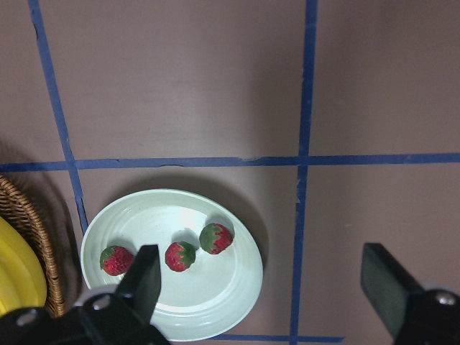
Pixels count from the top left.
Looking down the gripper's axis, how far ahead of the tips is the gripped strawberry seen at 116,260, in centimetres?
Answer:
17.6 cm.
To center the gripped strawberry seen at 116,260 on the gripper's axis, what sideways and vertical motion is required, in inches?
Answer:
5.6 in to the left / 3.7 in down.
